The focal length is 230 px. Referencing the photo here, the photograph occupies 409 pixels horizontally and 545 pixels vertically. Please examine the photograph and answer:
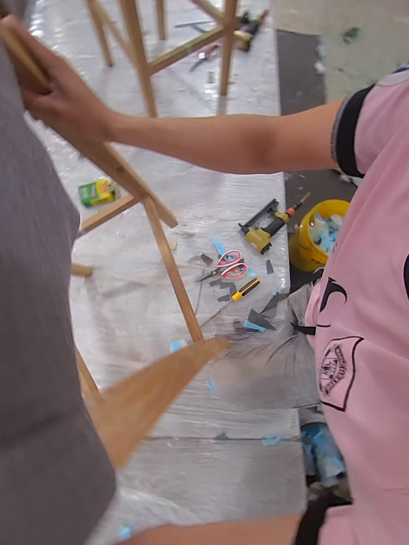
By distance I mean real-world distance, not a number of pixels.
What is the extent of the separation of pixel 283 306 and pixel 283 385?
30.7 cm

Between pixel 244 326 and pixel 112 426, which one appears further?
pixel 244 326

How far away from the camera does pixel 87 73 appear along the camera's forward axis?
1.018 meters

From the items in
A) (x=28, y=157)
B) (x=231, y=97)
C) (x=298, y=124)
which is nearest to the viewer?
(x=28, y=157)

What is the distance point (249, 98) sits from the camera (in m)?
1.019

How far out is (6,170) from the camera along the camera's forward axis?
125mm

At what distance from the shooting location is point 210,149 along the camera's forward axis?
1.135 feet

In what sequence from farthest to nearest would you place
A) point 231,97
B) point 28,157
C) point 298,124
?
point 231,97
point 298,124
point 28,157

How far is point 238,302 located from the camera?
2.657 feet

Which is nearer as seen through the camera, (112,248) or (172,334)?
(172,334)

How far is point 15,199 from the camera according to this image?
0.405 ft

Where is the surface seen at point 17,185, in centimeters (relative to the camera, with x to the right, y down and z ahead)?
(-10.3, -4.8, 12.8)

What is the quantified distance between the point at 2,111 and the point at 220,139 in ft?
0.865

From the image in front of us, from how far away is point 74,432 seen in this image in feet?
0.389

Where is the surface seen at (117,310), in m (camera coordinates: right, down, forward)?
(-0.297, 0.129, 0.789)

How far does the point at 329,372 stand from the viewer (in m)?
0.236

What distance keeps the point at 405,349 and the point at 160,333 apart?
67.9 cm

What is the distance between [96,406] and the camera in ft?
0.492

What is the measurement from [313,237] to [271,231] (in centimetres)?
48.8

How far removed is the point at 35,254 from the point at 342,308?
0.327 metres

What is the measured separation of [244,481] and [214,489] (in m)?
0.091

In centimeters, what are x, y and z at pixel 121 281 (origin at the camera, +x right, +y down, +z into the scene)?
(-29.0, 3.1, 81.3)

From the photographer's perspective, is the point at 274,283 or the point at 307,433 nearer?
the point at 274,283
